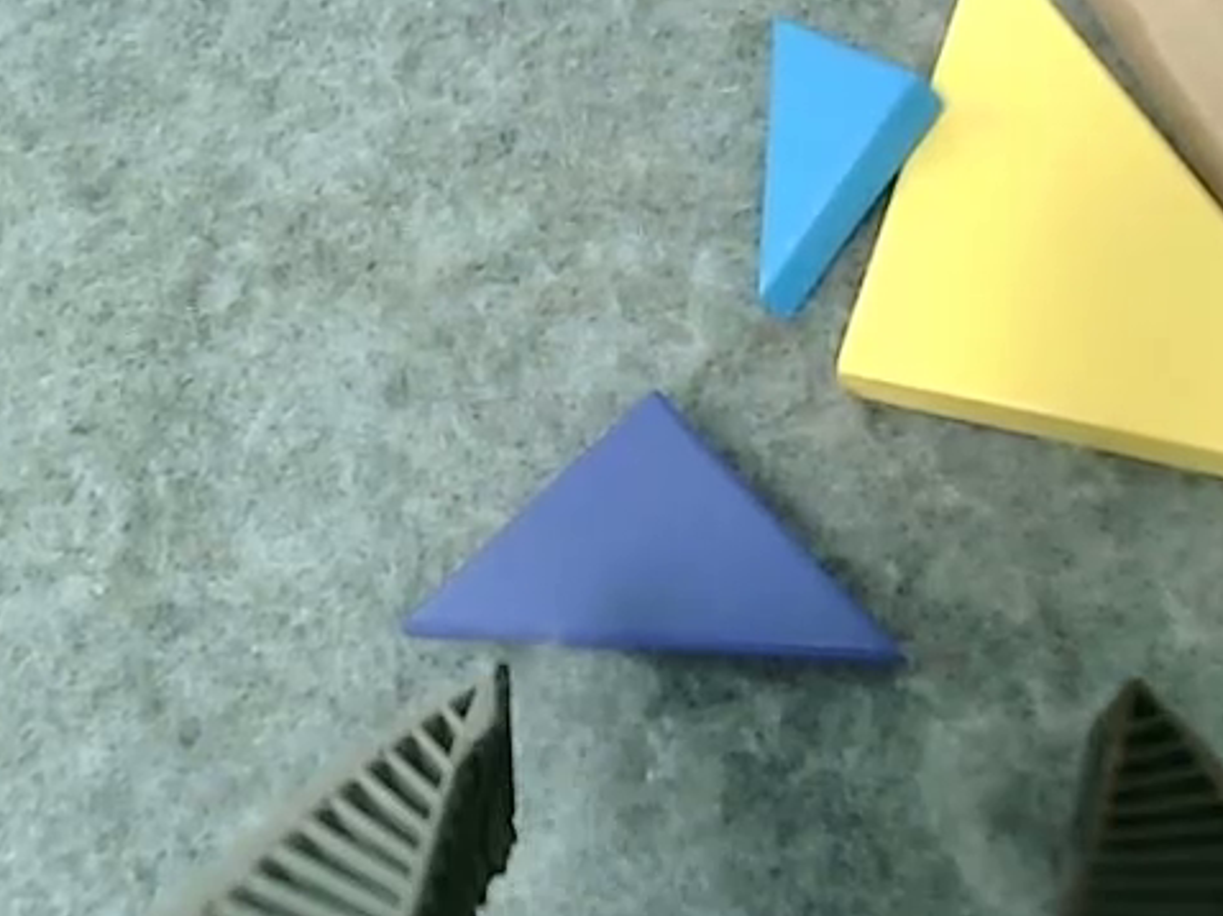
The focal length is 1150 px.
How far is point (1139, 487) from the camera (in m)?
0.143
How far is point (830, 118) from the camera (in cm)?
15.9
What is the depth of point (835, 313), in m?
0.162
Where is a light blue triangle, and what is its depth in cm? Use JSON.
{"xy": [850, 111], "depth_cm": 15.7}
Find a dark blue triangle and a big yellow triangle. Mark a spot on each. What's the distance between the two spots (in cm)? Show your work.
Dark blue triangle: pixel (646, 551), depth ≈ 14.8 cm
Big yellow triangle: pixel (1060, 285), depth ≈ 14.6 cm
Gap across the image ≈ 6.2 cm
Depth gap = 14.8 - 14.6 = 0.2 cm
Distance = √(gap across the image² + depth gap²) = √(6.2² + 0.2²) = 6.2 cm
